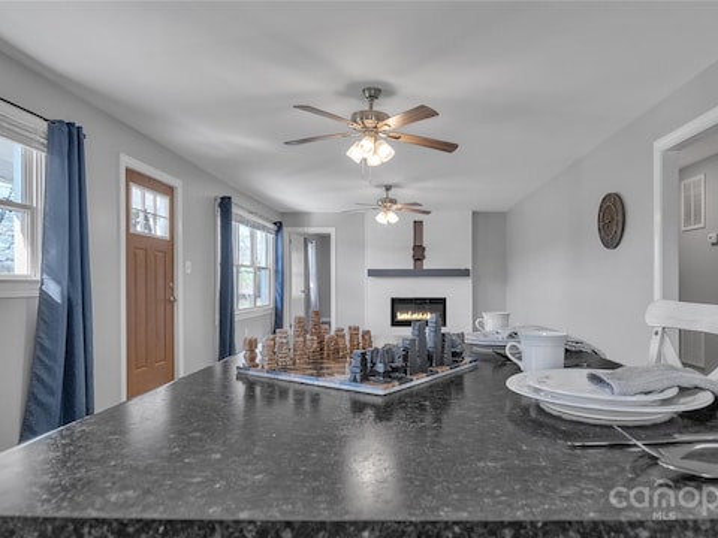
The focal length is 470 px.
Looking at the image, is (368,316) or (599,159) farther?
(368,316)

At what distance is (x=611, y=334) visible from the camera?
11.8 ft

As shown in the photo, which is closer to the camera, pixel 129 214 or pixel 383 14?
pixel 383 14

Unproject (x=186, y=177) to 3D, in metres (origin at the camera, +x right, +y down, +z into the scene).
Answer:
(-1.65, -0.89, 4.67)

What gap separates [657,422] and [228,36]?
7.60 ft

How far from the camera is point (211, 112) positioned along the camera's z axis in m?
3.28

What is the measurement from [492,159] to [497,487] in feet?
13.9

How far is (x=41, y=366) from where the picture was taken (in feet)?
8.94

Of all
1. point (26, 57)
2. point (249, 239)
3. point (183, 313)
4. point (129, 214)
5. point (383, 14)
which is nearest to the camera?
point (383, 14)

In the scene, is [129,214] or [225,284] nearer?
[129,214]

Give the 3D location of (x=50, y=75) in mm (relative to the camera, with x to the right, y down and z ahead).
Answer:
(-1736, -1097, 2797)

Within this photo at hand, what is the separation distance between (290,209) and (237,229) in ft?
5.95

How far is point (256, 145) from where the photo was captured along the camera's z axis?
406cm

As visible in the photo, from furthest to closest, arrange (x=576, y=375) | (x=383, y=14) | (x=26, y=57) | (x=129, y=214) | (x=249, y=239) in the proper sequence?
(x=249, y=239) > (x=129, y=214) > (x=26, y=57) > (x=383, y=14) > (x=576, y=375)

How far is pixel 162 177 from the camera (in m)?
4.21

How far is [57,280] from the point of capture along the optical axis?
2769mm

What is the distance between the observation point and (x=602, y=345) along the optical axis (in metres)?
3.79

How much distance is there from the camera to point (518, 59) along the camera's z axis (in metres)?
2.37

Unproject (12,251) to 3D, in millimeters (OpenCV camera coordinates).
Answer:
(-1891, -95, 2733)

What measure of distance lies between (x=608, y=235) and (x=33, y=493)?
3943 mm

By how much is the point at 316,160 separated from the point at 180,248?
153 centimetres

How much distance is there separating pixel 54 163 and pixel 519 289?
19.3 ft

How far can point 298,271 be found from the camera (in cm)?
868
